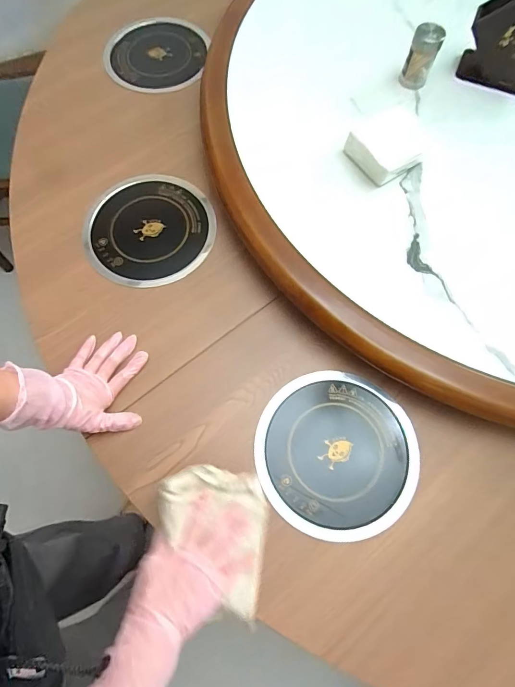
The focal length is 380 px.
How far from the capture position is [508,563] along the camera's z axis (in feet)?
1.554

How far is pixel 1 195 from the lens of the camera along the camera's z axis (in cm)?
108.5

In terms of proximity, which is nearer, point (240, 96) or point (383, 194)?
point (383, 194)

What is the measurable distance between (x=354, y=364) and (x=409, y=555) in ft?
0.838

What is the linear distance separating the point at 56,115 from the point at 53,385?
2.015 ft

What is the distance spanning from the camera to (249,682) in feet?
4.088

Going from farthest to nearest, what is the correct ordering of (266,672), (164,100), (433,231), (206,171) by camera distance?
1. (266,672)
2. (164,100)
3. (206,171)
4. (433,231)

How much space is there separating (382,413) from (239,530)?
0.819 ft

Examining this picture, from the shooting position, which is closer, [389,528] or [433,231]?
[389,528]

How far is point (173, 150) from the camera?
68.8 centimetres

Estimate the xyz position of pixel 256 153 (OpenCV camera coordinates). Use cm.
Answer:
(-0.1, -33.7, 67.2)

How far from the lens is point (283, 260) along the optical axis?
53.9 centimetres

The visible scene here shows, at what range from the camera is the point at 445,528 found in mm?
490

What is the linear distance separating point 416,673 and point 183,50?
106.7 centimetres

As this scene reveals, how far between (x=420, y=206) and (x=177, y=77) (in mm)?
536

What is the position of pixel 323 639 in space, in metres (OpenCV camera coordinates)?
(0.079, 0.354, 0.451)

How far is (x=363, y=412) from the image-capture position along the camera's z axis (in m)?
0.536

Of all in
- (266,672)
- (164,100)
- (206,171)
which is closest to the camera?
(206,171)

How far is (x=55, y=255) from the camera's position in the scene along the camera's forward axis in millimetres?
627

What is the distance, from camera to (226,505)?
48.4 centimetres

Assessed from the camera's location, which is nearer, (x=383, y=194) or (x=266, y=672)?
(x=383, y=194)

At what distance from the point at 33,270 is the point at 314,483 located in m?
0.551

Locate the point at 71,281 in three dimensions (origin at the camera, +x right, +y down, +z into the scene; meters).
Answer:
(-0.298, -0.100, 0.605)
